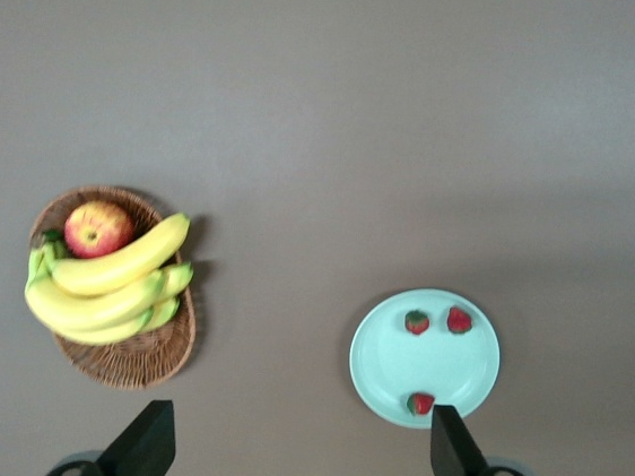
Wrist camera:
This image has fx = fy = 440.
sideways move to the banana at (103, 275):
Left by 10.2 inches.
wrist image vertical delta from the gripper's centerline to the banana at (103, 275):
Up by 0.7 inches.
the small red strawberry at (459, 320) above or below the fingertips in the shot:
Above.
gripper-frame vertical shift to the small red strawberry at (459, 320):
Down by 1.9 inches.
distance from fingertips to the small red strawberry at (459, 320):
17.5 inches.
